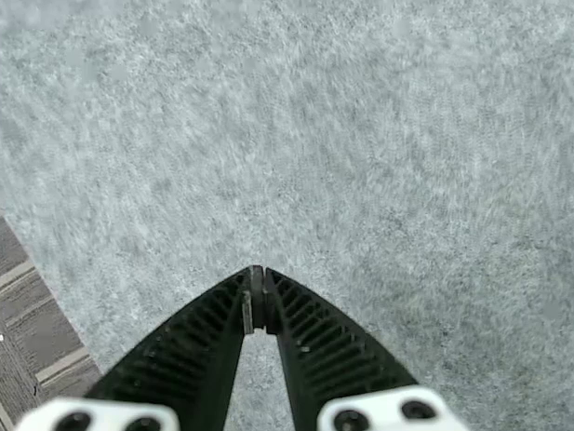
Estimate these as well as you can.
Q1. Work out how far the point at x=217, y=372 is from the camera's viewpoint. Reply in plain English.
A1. Looks like 9.2cm.

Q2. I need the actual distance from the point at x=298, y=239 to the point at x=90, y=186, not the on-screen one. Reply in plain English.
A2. Straight line: 10.6cm.

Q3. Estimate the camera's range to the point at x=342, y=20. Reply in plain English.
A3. Looks like 19.2cm.

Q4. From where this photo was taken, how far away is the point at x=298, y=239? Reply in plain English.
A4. 20.1cm or so.

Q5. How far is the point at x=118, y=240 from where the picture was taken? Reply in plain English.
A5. Approximately 21.0cm.

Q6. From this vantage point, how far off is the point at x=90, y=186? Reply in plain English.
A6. Its depth is about 21.0cm.

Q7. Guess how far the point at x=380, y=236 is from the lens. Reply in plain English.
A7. It's about 19.7cm away.

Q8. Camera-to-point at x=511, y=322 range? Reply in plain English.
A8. Maybe 19.3cm.

